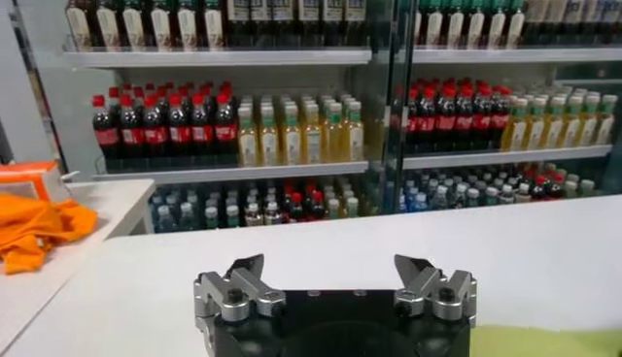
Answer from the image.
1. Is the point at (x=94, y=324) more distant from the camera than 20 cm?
Yes
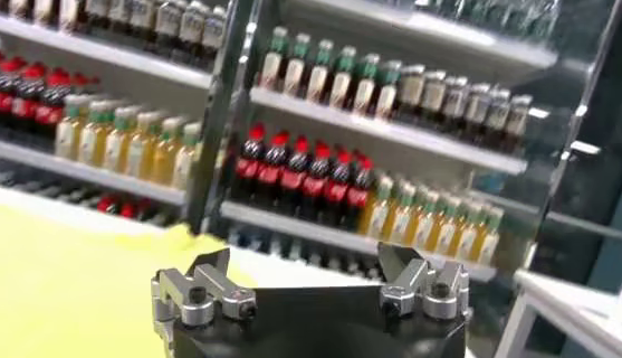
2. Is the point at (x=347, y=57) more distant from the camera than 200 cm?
No
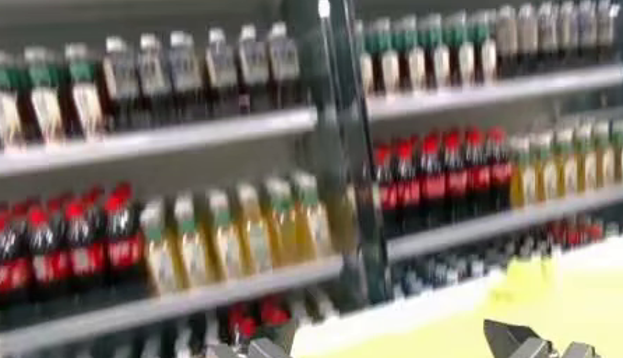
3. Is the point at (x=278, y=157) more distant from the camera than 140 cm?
No
